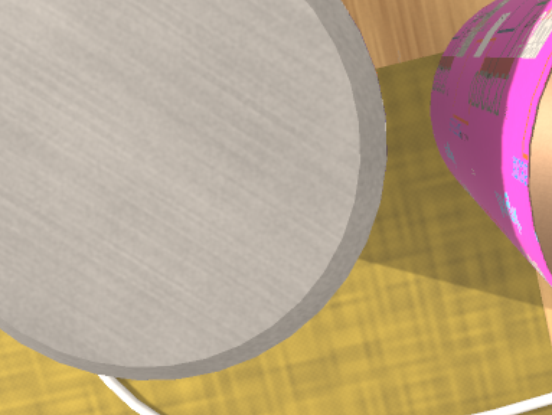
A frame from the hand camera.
The point at (451, 373) is how far from the point at (414, 330), in centimeters? No need to be exact. Spell it out.
Answer:
two centimetres
What's nearer the camera in this picture, the can @ (141, 134) or the point at (435, 284)?
Answer:
the can @ (141, 134)
How distant is the point at (349, 149) from the can @ (141, 134), in centimeters? No need to be exact. Spell it out.
Answer:
three centimetres
Would you say the point at (529, 294) sits under 40 centimetres away from the camera? Return a boolean.
Answer:
true
If you measured straight from the point at (435, 284) to the point at (529, 294) with a ruler, what would you get, in centimeters? No need to be exact. Spell it out.
Answer:
three centimetres
So how far is the point at (25, 105) from the point at (476, 152), in centimeters? No need to be exact. Spell it out.
Answer:
eight centimetres
